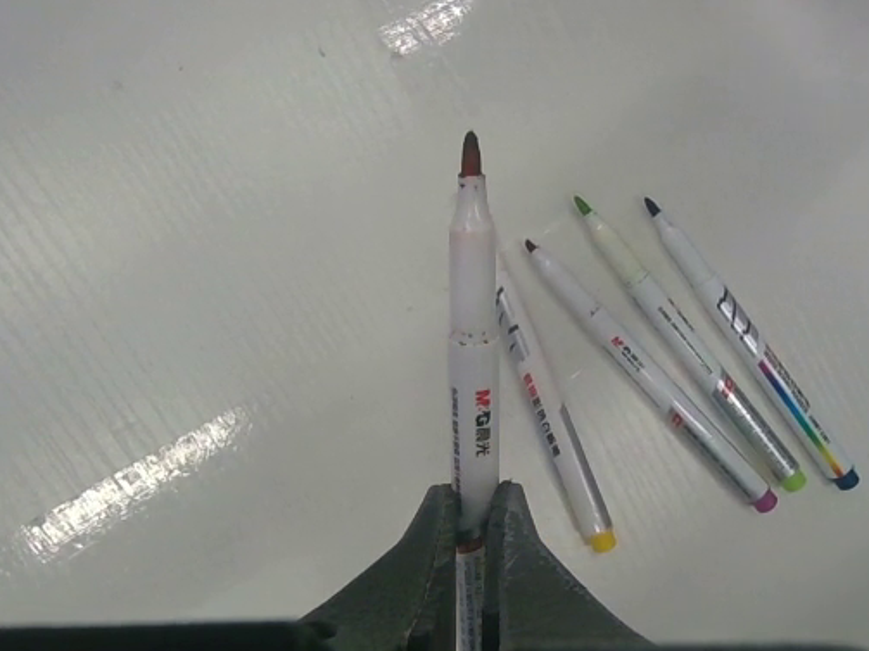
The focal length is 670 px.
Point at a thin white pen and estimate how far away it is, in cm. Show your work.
Position in the image: (671, 401)
Edges: (526, 247), (770, 508)
Size in pixels = √((770 - 526)² + (508 - 247)²) = 357 px
Real size ≈ 13.0 cm
Distance from the camera = focal length · real size / size in pixels = 670 · 13.0 / 357 = 24.4 cm
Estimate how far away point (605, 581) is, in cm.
24.0
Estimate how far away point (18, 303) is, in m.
0.193
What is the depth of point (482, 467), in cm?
13.2
